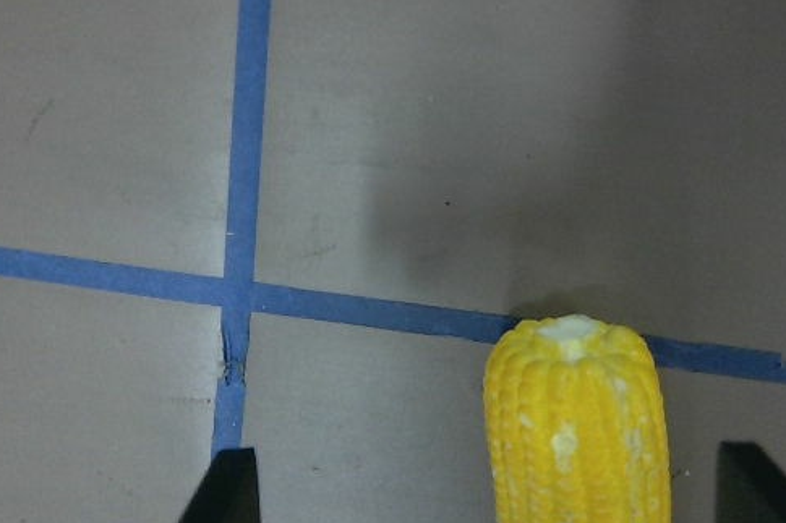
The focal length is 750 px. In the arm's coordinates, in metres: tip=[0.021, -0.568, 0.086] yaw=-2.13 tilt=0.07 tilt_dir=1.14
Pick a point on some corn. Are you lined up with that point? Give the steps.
Corn: at (571, 386)
Going straight down, the gripper lands at: (480, 373)
Gap right in the picture ≈ 0.024 m
Gap up in the picture ≈ 0.003 m
Picture right, in the arm's axes = (cos(yaw), sin(yaw)) = (cos(-2.13), sin(-2.13)) = (-0.531, -0.848)
Picture up, in the arm's axes = (-sin(yaw), cos(yaw)) = (0.848, -0.531)
Move = gap right × picture right + gap up × picture up = 0.024 × (-0.531, -0.848) + 0.003 × (0.848, -0.531) = (-0.010, -0.022) m
New position = tip + move = (0.021, -0.568) + (-0.010, -0.022) = (0.011, -0.590) m
Distance to move = √((-0.010)² + (-0.022)²) = 0.024 m
Lined up (within 0.02 m)? 0.024 ≥ 0.02, so no
